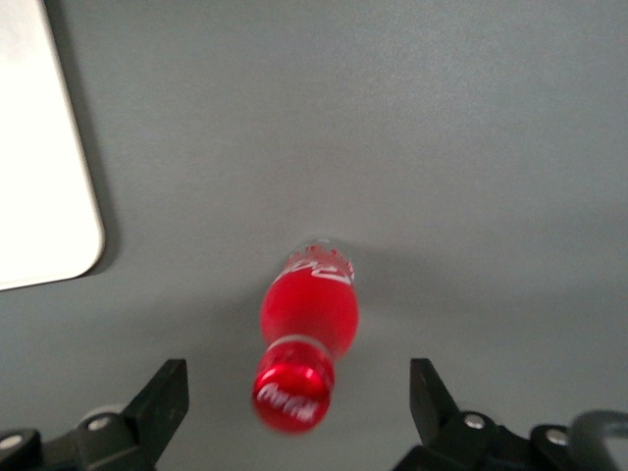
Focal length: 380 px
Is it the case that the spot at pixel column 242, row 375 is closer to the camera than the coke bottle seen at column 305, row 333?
no
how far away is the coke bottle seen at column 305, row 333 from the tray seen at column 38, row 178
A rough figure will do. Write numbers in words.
two hundred sixty-one millimetres
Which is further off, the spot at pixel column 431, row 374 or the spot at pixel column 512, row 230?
the spot at pixel column 512, row 230
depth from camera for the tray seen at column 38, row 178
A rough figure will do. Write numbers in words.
two hundred ninety millimetres
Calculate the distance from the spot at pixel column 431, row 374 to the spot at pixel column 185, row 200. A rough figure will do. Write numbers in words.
two hundred thirty-three millimetres
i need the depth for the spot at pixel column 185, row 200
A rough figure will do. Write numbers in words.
two hundred ninety-four millimetres
